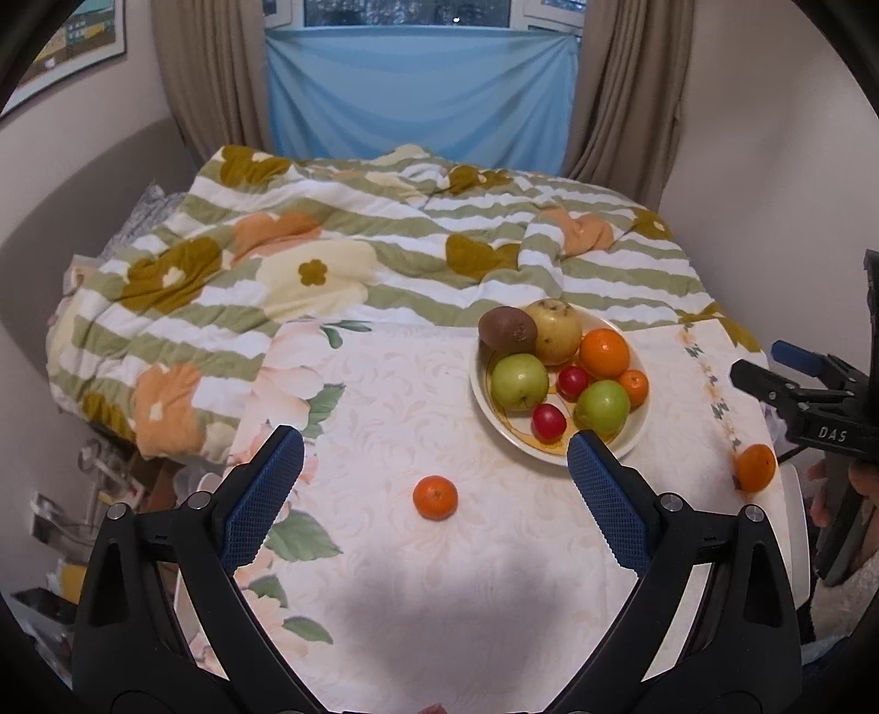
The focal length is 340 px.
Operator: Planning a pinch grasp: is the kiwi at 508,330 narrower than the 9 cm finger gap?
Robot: Yes
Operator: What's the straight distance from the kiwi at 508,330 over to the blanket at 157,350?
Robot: ~75.2 cm
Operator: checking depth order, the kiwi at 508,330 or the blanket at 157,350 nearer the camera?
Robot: The kiwi
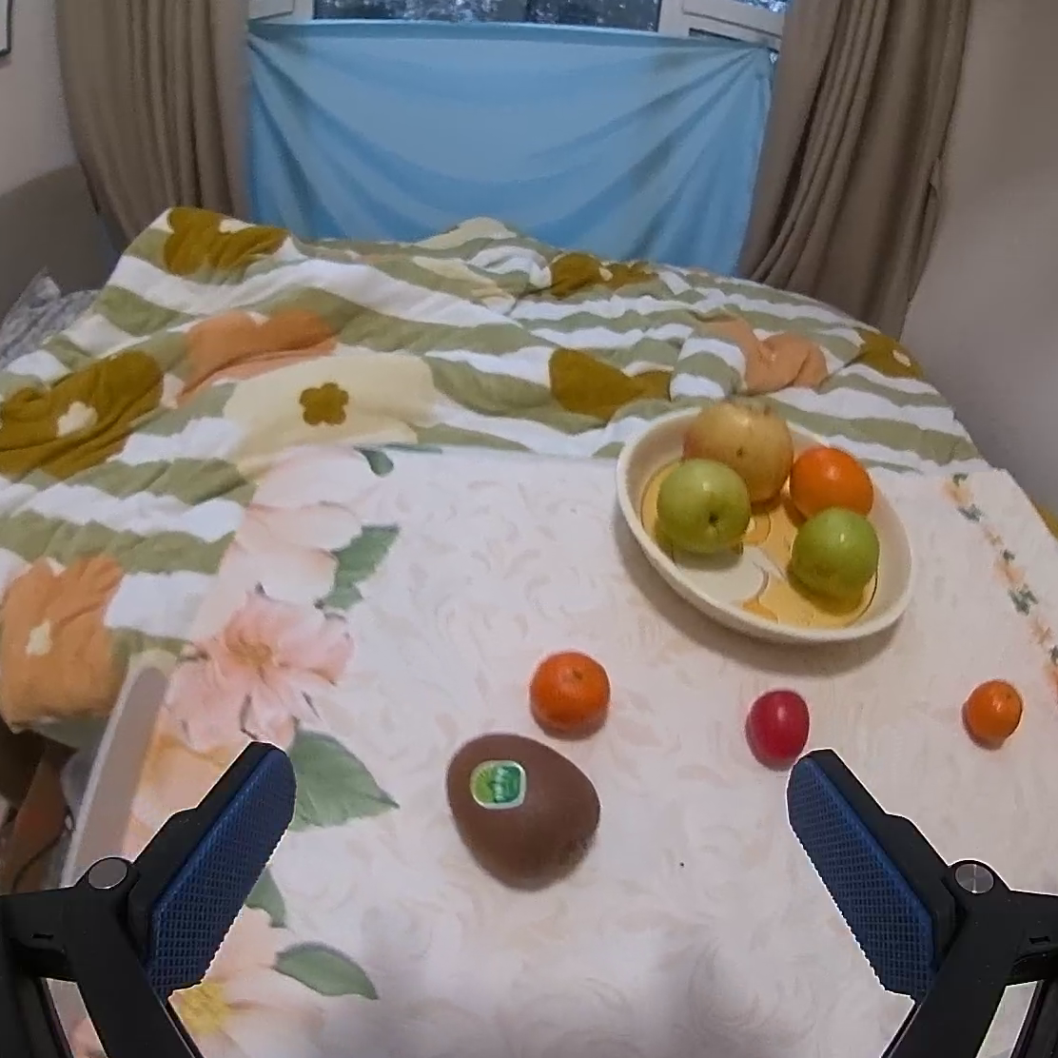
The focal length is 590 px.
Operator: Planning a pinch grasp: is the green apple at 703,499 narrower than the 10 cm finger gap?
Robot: Yes
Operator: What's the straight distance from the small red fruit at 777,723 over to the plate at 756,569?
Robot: ~11.3 cm
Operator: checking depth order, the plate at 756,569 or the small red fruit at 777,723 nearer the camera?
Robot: The small red fruit
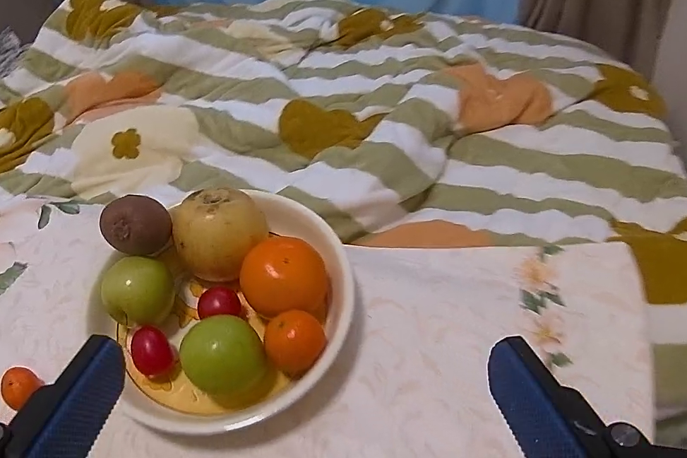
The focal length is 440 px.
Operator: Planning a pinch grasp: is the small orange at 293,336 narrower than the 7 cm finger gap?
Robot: Yes
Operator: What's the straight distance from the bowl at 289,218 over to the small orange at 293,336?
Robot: ~11.6 cm
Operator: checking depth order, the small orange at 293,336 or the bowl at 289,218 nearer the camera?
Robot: The small orange
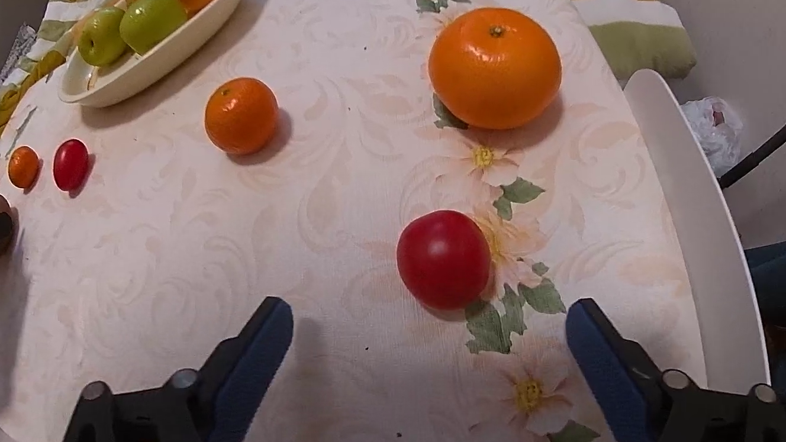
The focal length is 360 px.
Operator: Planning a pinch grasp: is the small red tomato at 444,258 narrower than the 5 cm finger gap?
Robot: Yes
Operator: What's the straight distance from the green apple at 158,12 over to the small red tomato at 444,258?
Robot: ~24.3 cm
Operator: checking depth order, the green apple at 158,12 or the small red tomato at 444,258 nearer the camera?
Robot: The small red tomato
